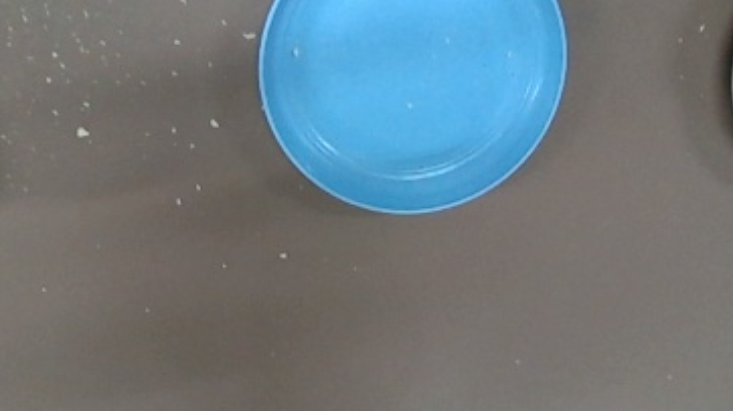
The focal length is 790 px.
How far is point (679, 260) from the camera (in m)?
0.588
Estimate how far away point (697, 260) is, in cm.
58.8
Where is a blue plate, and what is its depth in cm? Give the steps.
Location: (414, 59)
Endpoints: (258, 61), (565, 61)
Size in the image = 565 - 258 = 307 px
Physical size ≈ 19.8 cm
Distance from the camera = focal length × physical size / size in the image = 790 × 19.8 / 307 = 51.0 cm
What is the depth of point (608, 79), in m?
0.535
